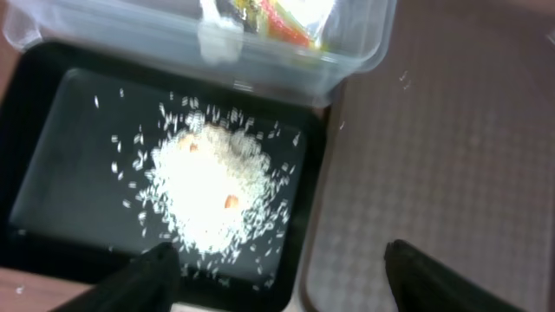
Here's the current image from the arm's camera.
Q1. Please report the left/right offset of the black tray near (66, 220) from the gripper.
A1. 19.5 cm left

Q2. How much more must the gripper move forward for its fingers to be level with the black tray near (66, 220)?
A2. ~13.3 cm

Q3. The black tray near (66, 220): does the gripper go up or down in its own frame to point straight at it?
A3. down

